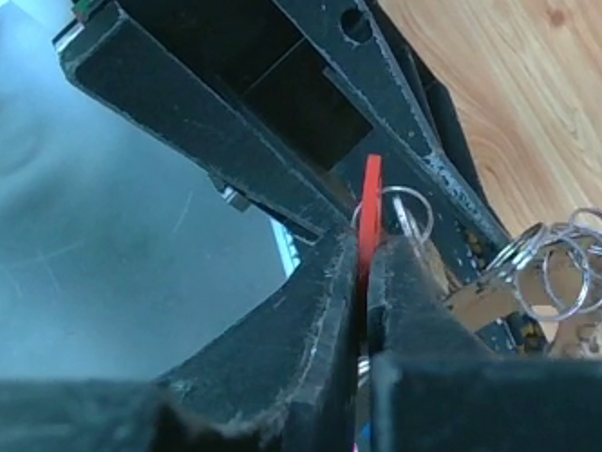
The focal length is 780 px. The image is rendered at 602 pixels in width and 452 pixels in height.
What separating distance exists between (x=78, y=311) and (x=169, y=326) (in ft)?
0.29

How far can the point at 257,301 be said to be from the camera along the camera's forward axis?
1.891 ft

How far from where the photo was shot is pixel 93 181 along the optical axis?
0.70 metres

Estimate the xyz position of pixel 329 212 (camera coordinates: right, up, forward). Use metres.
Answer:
(0.008, 0.004, 0.206)

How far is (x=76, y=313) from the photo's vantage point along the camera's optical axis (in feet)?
2.13

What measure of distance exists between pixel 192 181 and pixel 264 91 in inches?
17.12

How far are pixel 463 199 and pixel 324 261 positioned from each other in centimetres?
8.5

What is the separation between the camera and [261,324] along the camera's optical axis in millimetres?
99

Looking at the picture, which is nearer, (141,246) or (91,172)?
(141,246)

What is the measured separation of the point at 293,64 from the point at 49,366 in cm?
48.6

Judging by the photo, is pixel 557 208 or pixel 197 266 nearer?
pixel 557 208

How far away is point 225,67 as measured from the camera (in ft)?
0.69

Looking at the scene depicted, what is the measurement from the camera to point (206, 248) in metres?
0.62

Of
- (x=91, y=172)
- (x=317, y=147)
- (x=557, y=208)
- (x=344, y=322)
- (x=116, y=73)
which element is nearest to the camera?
(x=344, y=322)

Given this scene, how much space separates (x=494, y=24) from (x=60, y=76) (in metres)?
0.43

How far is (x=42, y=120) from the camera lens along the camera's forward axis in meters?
0.77

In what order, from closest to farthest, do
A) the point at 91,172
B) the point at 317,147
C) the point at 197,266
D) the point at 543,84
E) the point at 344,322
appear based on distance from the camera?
1. the point at 344,322
2. the point at 317,147
3. the point at 543,84
4. the point at 197,266
5. the point at 91,172

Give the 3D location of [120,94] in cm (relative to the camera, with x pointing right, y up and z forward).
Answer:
(-4.3, 3.2, 19.2)

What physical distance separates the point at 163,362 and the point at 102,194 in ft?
0.57

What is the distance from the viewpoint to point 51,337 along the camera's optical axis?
2.134 ft

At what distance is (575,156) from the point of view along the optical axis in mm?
507

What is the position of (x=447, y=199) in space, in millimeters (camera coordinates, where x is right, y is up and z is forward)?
(38, 7, 200)

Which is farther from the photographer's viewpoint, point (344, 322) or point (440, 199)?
point (440, 199)
